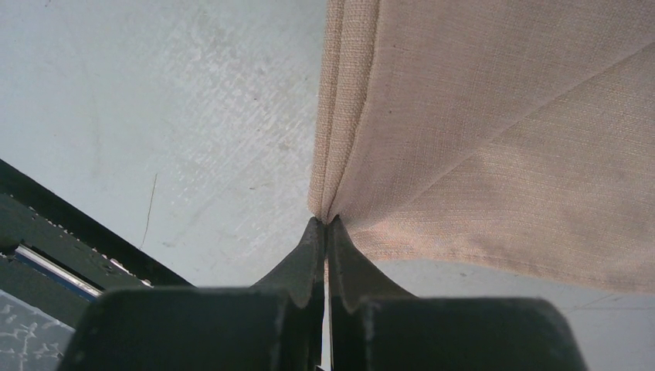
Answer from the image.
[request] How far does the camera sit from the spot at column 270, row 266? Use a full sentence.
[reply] Seen from the camera, the spot at column 270, row 266 lies at a depth of 239mm.
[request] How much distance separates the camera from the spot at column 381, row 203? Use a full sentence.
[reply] In camera coordinates, the spot at column 381, row 203 has a depth of 158mm.
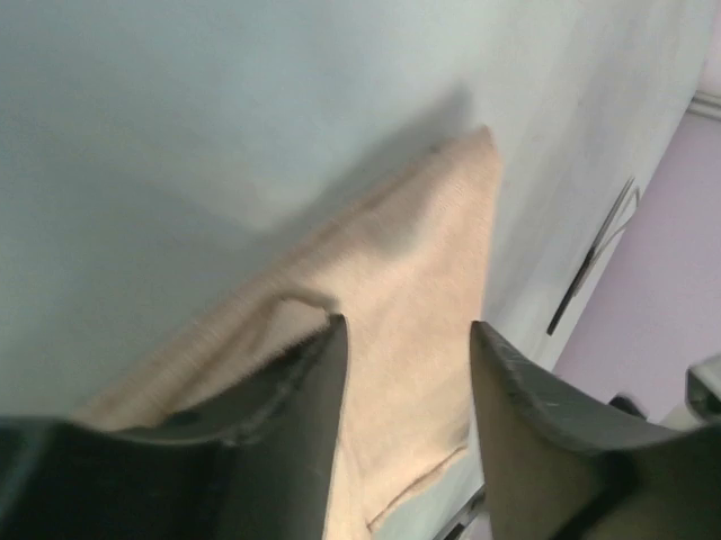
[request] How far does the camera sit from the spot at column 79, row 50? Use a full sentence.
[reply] Seen from the camera, the spot at column 79, row 50 lies at a depth of 73mm.
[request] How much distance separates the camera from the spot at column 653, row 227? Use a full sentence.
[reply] In camera coordinates, the spot at column 653, row 227 has a depth of 774mm.
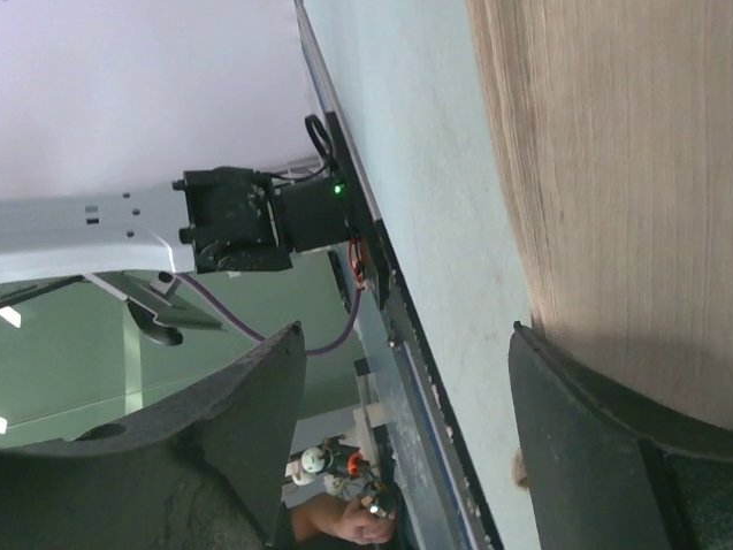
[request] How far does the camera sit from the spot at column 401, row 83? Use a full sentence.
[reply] Seen from the camera, the spot at column 401, row 83 lies at a depth of 226mm.
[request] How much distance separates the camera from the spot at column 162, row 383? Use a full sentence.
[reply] In camera coordinates, the spot at column 162, row 383 has a depth of 1721mm.
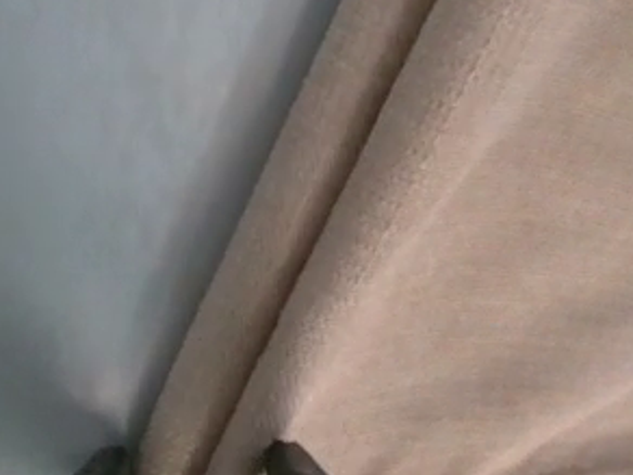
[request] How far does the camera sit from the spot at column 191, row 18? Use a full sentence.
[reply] Seen from the camera, the spot at column 191, row 18 lies at a depth of 113mm.
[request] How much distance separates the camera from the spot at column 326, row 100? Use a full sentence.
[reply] In camera coordinates, the spot at column 326, row 100 has a depth of 129mm.
